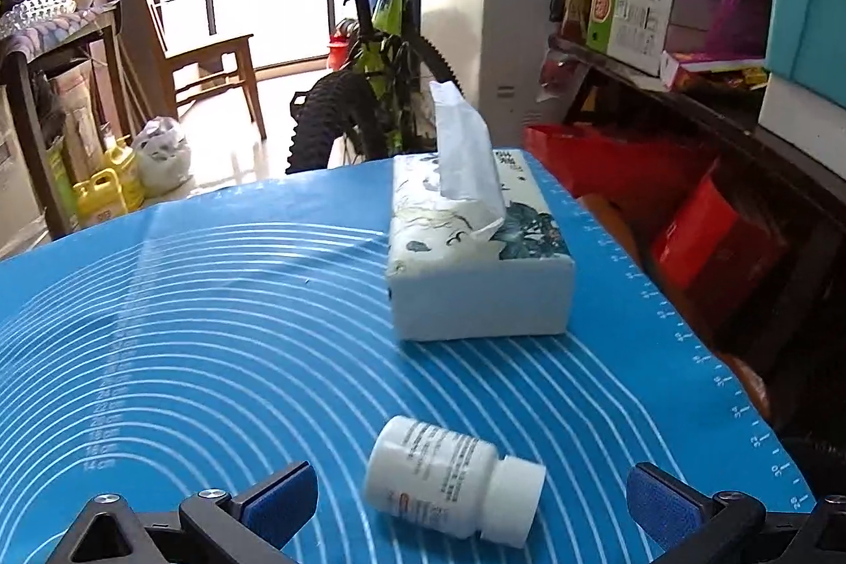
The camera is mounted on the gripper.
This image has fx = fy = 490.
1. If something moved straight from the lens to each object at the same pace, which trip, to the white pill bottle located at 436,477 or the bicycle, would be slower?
the bicycle
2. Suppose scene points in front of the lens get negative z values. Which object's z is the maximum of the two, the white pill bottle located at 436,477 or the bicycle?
the white pill bottle
